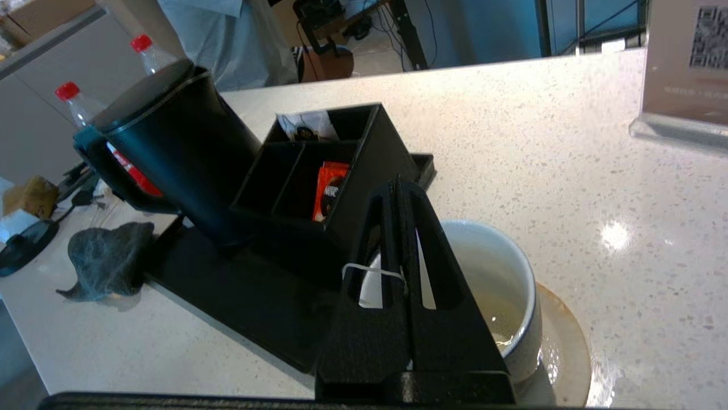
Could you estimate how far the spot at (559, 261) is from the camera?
27 cm.
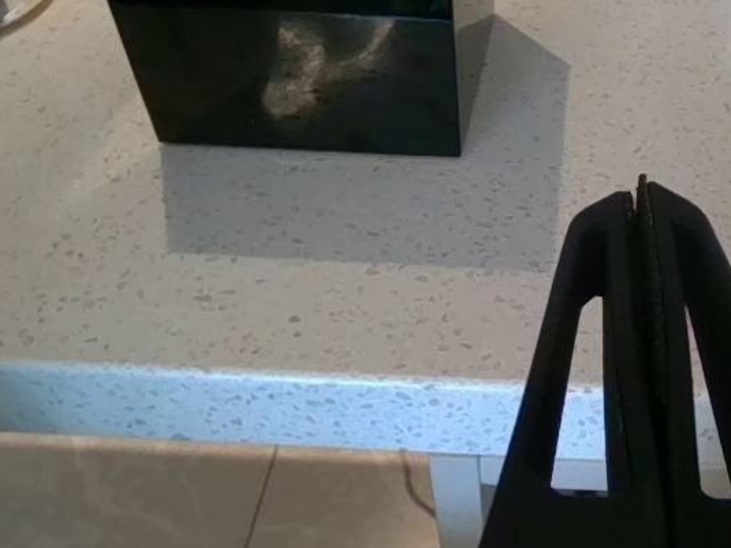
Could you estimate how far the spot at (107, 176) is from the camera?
37 cm.
